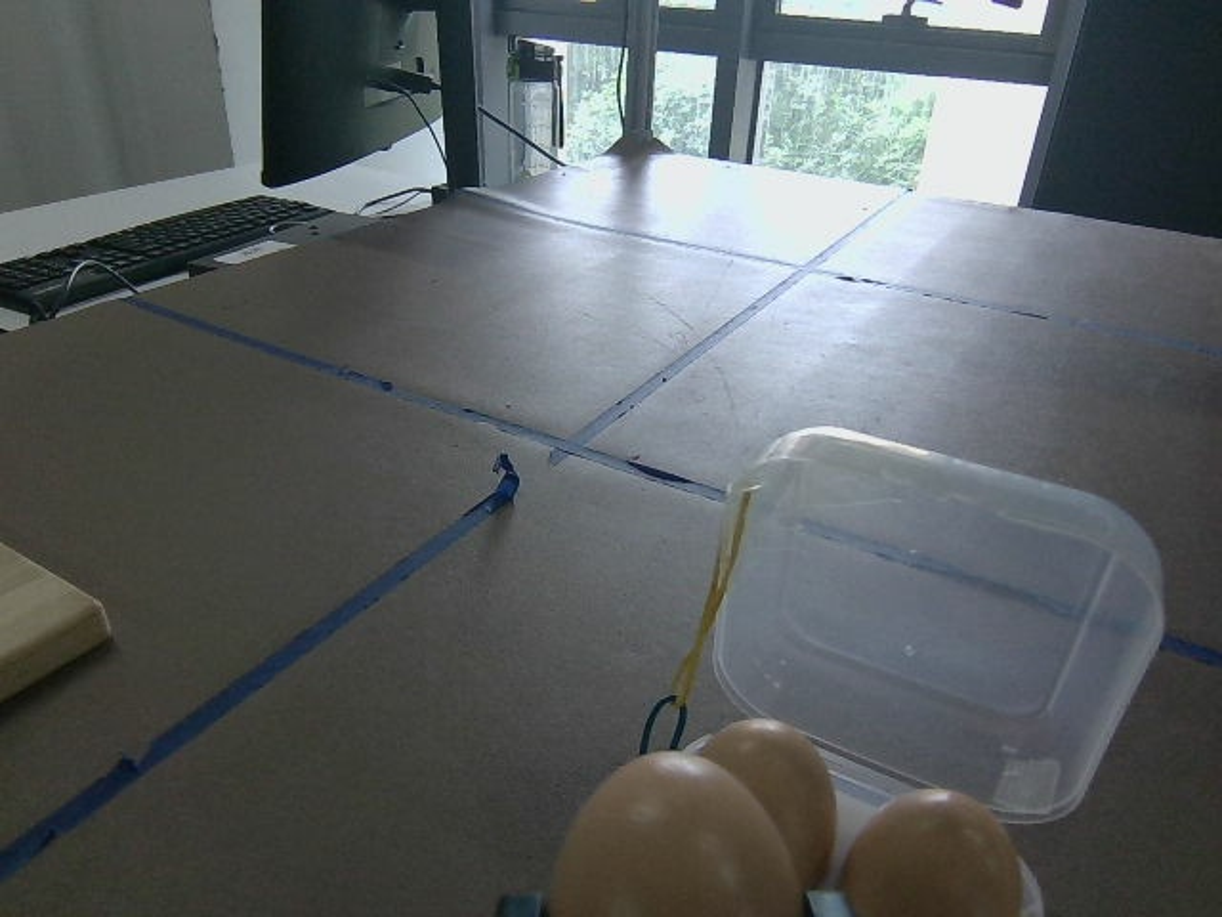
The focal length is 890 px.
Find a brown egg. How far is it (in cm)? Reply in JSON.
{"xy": [673, 839], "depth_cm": 14.3}
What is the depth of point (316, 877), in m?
0.261
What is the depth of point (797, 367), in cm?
61.1
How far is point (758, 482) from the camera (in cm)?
22.5
